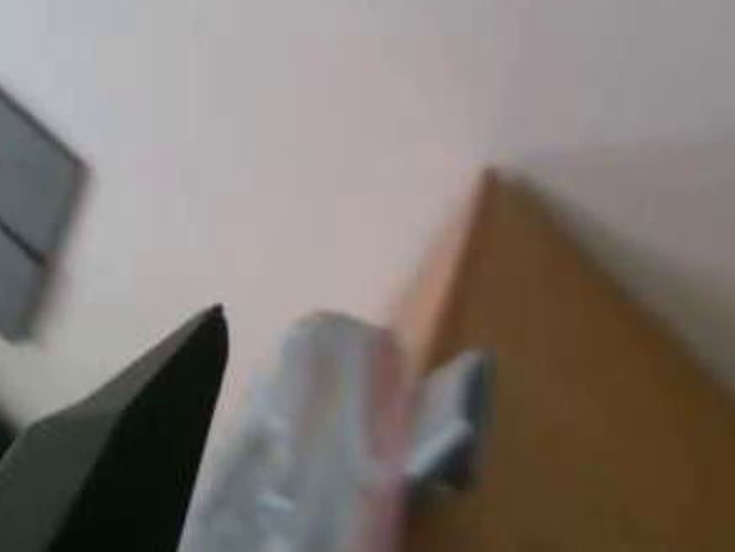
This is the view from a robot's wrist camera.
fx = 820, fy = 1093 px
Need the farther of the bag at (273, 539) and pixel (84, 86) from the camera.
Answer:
Pixel (84, 86)
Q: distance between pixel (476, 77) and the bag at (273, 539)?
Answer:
28 cm
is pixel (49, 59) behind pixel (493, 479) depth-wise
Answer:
Yes
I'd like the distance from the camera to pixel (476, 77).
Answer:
51 cm
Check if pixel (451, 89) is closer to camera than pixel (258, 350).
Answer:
Yes
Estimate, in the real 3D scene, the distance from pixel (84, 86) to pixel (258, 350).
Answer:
20 cm
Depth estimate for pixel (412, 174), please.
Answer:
56 cm
